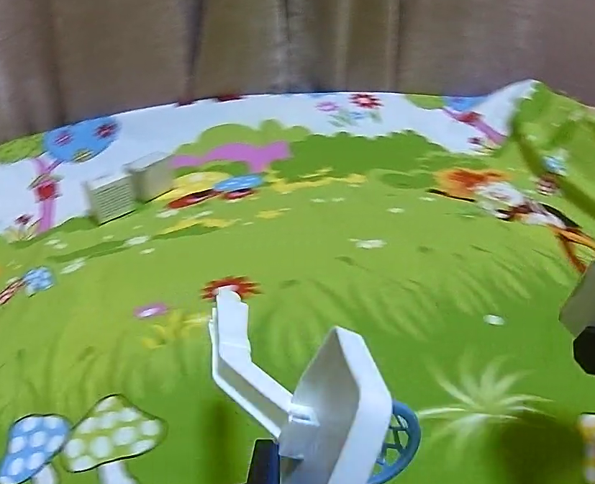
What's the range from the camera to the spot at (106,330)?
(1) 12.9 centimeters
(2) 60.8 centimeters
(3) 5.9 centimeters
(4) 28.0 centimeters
(4)

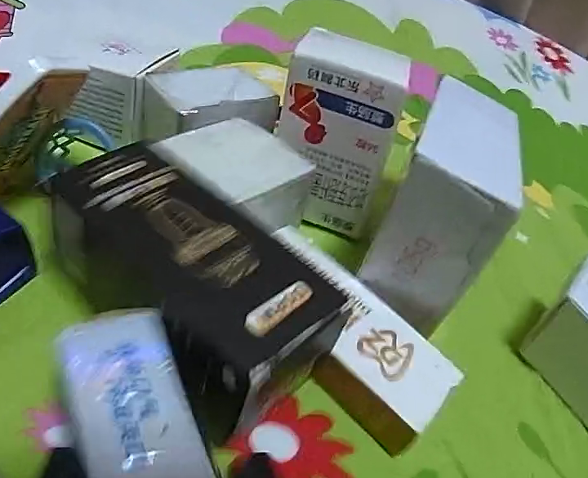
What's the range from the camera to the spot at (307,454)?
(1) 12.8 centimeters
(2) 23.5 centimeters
(1)

